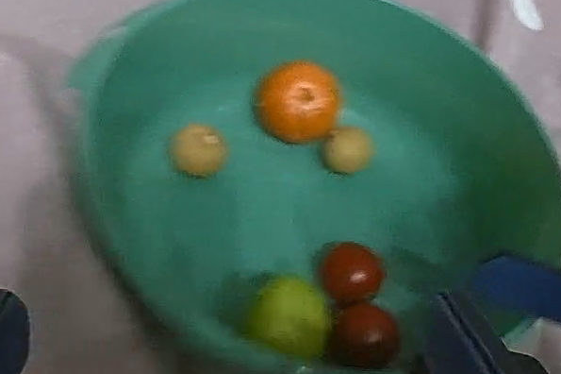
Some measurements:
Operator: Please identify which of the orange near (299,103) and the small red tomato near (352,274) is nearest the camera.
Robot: The small red tomato.
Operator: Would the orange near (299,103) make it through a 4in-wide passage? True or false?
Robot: True.
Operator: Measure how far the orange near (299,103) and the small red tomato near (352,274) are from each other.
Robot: 95mm.
